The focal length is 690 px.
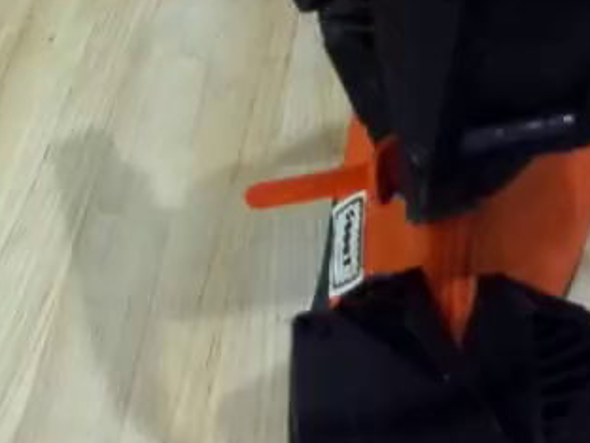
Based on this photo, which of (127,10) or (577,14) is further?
(127,10)

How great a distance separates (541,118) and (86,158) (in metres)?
0.270

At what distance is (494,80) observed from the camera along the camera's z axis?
0.120m

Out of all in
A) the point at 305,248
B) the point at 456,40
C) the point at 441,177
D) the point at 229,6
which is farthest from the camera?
the point at 229,6

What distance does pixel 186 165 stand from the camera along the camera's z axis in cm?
33.9

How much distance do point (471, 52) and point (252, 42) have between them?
27.5 cm

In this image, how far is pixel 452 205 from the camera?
6.64 inches

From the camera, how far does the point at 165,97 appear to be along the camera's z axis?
1.195 ft

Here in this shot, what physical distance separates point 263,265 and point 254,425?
2.74 inches

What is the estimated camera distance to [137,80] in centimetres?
37.4

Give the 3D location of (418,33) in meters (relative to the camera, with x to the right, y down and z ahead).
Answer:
(0.021, -0.032, 0.120)

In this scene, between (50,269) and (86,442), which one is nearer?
(86,442)

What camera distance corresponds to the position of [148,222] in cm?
32.5

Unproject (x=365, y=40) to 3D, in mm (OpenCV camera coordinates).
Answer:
(18, -47, 180)

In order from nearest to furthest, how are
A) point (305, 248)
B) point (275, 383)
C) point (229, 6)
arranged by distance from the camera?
point (275, 383) → point (305, 248) → point (229, 6)

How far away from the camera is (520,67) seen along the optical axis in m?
0.119

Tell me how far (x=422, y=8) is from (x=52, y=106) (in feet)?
0.994

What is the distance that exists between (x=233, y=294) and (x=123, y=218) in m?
0.071

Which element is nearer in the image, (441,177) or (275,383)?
(441,177)

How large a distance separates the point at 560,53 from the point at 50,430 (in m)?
0.245

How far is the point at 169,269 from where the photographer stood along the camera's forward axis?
0.309 meters

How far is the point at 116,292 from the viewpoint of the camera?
0.308m

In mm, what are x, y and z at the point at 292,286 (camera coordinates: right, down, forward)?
(-1, 28, 295)
